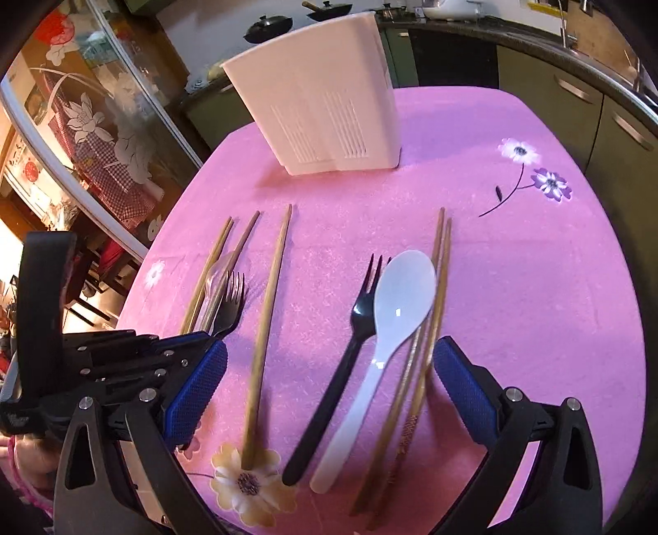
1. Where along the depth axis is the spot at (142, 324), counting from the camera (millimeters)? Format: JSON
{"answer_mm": 242}
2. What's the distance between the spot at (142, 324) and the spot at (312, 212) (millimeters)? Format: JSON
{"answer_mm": 241}
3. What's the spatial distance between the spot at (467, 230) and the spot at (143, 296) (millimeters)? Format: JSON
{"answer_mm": 369}
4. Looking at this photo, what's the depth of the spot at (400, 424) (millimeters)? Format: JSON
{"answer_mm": 123}
